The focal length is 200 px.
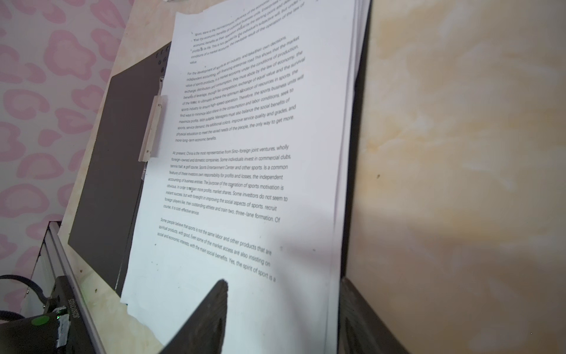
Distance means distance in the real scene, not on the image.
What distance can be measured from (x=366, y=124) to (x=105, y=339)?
1.106 ft

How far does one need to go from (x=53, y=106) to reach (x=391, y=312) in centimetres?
67.9

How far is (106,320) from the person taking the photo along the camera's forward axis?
0.232 metres

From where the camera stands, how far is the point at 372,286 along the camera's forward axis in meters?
0.096

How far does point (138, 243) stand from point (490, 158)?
11.14 inches

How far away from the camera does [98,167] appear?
0.335 m

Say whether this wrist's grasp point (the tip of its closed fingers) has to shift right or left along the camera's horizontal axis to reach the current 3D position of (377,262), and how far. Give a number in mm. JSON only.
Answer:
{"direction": "right", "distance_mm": 48}

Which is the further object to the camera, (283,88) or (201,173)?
(201,173)

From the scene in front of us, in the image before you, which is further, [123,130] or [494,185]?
[123,130]

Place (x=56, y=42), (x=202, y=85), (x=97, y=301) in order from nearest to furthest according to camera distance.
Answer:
1. (x=202, y=85)
2. (x=97, y=301)
3. (x=56, y=42)

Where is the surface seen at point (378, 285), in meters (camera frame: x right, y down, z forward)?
(0.046, 0.048, 0.094)

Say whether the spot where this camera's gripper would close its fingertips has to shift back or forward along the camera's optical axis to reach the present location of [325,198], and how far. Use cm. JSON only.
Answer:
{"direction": "forward", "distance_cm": 1.8}

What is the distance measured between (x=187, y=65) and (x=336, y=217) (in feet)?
0.756

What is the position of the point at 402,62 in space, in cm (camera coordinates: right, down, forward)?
(6.6, -5.9, 10.8)

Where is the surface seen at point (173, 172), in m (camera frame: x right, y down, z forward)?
(-0.109, -0.004, 0.201)

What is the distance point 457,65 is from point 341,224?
0.091 m

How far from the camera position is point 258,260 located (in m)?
0.128

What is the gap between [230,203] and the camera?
0.496ft

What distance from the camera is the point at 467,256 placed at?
3.15 inches

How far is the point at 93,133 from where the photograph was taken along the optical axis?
41.3 centimetres

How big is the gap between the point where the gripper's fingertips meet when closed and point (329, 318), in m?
0.031

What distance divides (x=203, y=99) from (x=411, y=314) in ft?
0.712

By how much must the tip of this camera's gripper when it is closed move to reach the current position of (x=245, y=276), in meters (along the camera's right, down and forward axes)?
(-0.023, 0.011, 0.038)

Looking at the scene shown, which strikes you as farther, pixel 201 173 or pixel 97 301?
pixel 97 301

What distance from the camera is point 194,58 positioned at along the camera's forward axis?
22.2cm

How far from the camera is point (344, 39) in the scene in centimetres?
12.5

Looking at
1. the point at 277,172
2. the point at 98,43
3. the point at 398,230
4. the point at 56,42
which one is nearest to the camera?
the point at 398,230
